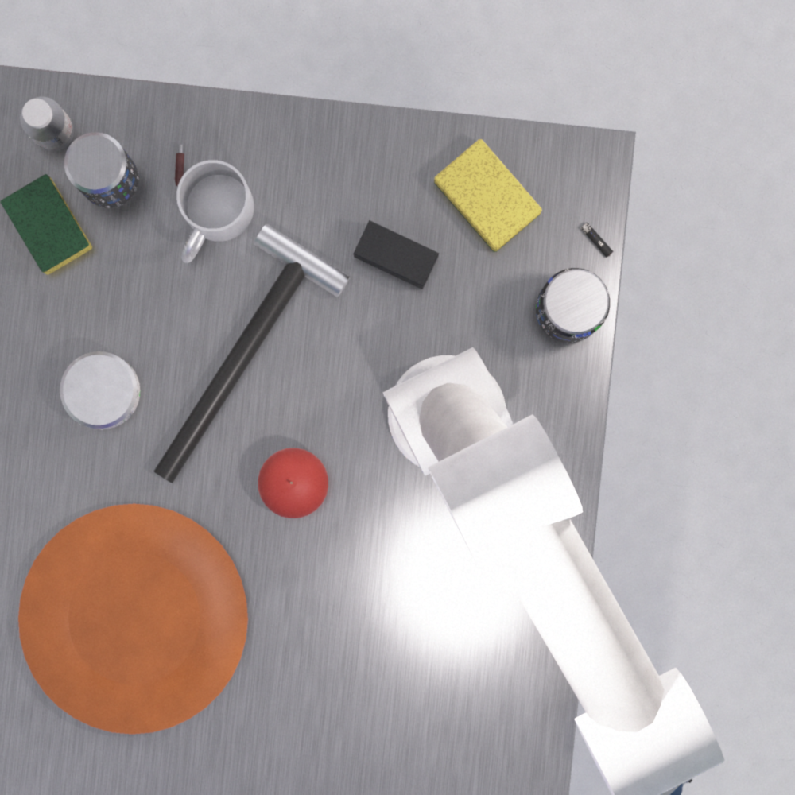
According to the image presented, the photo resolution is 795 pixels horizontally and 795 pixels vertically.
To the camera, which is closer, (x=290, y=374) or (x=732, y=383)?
(x=290, y=374)

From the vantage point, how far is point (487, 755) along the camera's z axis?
2434 mm

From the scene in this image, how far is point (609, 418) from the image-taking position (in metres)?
3.241

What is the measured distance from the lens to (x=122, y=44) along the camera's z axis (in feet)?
10.716

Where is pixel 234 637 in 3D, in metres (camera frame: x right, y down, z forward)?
(-0.179, 0.264, 2.427)

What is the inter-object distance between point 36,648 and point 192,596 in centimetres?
18.0

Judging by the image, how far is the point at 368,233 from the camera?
2423 mm

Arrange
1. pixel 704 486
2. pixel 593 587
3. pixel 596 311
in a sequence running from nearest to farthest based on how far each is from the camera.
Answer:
pixel 593 587 → pixel 596 311 → pixel 704 486

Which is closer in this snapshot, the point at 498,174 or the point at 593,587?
the point at 593,587

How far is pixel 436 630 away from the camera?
8.006 ft

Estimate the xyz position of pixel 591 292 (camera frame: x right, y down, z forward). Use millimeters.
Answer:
(207, -112, 2356)

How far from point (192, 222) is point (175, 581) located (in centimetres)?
40.0

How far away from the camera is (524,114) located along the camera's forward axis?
326.2 cm

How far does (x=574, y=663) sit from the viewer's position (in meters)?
2.024

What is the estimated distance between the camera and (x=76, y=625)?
2.436 metres

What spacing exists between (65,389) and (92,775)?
0.427 m

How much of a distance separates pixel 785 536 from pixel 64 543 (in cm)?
123.2
